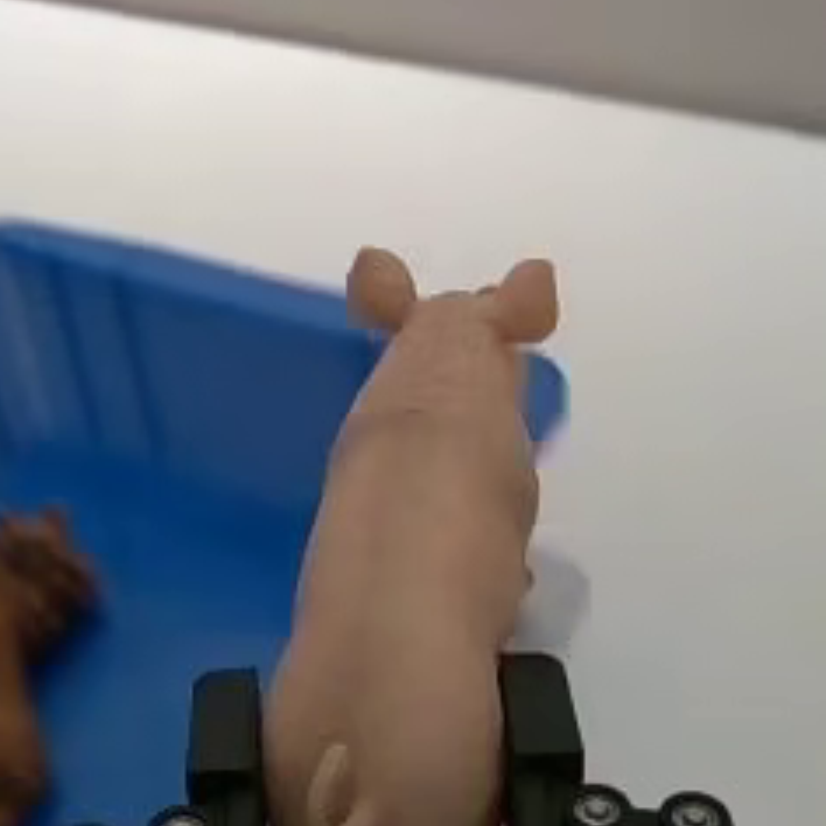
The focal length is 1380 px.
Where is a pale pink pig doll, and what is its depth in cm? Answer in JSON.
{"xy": [383, 740], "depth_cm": 15.7}
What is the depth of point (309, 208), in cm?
51.4
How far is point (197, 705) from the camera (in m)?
0.165
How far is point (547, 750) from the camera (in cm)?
15.6
